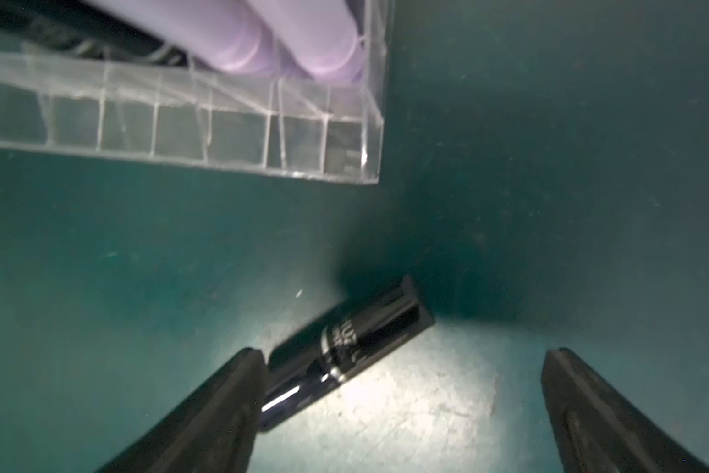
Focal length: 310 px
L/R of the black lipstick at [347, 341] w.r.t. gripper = left
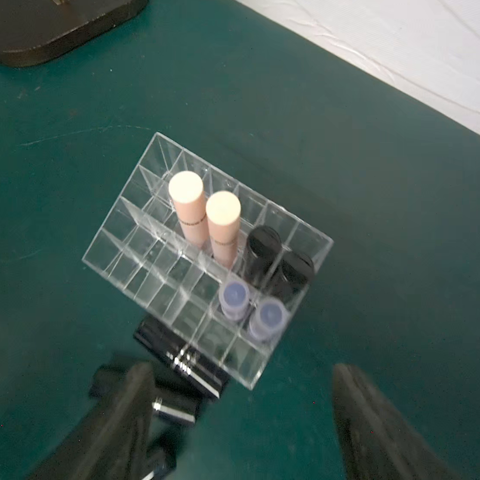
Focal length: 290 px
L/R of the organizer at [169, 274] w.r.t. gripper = left
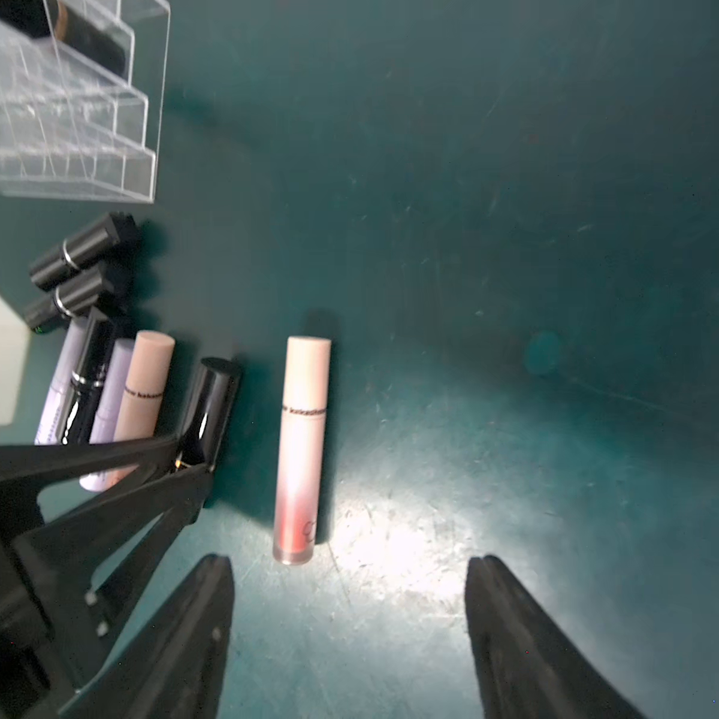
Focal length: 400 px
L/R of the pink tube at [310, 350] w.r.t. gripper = left
